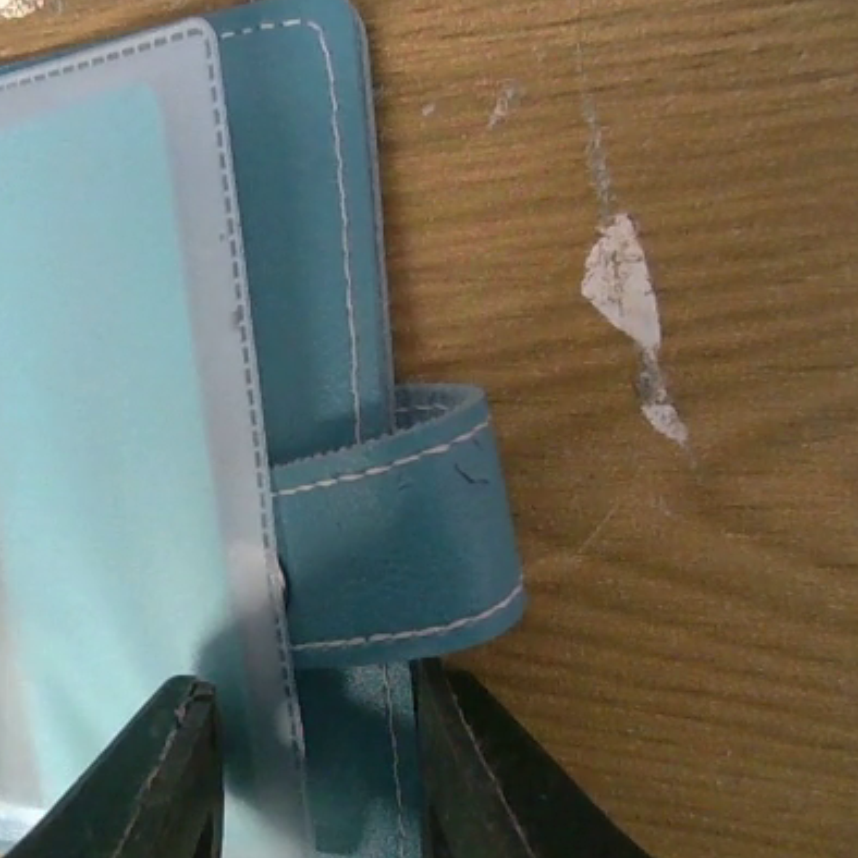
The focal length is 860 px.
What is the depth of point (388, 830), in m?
0.10
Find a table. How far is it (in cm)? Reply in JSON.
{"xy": [771, 190], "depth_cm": 7.8}
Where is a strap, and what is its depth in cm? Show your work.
Pixel: (412, 525)
Edges: (280, 538), (509, 510)
Size in pixels = sqrt((509 - 280)^2 + (538 - 510)^2) = 231 px
Real size ≈ 2.3 cm
Distance = focal length * real size / size in pixels = 860 * 2.3 / 231 = 8.6 cm
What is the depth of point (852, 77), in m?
0.07
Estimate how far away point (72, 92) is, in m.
0.09
